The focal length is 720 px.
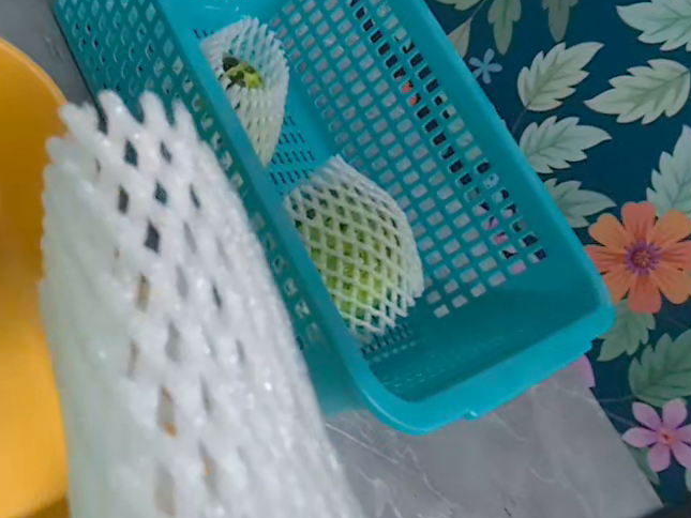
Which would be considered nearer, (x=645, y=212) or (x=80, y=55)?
(x=80, y=55)

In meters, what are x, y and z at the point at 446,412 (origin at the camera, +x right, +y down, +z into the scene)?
(0.037, 0.061, 0.325)

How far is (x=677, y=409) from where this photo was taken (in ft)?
2.386

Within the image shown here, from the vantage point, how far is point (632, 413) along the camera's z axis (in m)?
0.747

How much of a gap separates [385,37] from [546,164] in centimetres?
25.4

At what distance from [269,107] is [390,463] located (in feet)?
0.693

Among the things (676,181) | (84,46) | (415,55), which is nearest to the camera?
(84,46)

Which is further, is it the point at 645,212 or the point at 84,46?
the point at 645,212

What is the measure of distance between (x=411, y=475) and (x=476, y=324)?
104mm

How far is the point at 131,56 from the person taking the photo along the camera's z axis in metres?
0.372

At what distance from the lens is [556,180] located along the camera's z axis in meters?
0.738

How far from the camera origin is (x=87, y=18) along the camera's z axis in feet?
1.297

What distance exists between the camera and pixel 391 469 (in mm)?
451

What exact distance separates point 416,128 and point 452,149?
2.9 cm

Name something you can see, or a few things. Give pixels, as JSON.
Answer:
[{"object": "white foam net", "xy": [189, 412]}]

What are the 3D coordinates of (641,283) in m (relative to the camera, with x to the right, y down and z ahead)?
(0.239, 0.021, 0.720)

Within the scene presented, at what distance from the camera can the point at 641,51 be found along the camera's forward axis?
2.245 feet

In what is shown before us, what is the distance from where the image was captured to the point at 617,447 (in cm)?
66.5
